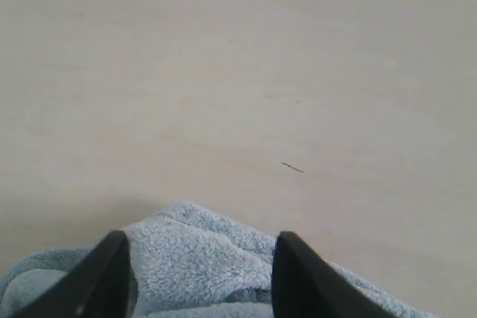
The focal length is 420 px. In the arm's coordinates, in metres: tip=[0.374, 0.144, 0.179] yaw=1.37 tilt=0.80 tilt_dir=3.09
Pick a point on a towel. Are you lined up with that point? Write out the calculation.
Towel: at (200, 282)
Spot straight below the gripper: (239, 309)
Error right in the image ≈ -0.017 m
Error up in the image ≈ 0.009 m
Image right, in the arm's axes = (cos(yaw), sin(yaw)) = (cos(1.37), sin(1.37)) = (0.199, 0.980)
Image up, in the arm's axes = (-sin(yaw), cos(yaw)) = (-0.980, 0.199)
Move = error right · image right + error up · image up = -0.017 · (0.199, 0.980) + 0.009 · (-0.980, 0.199) = (-0.012, -0.015) m
Target = tip + move = (0.374, 0.144) + (-0.012, -0.015) = (0.362, 0.129) m
Distance to move = √((-0.012)² + (-0.015)²) = 0.019 m
Lined up (within 0.02 m)? 0.019 < 0.02, so yes
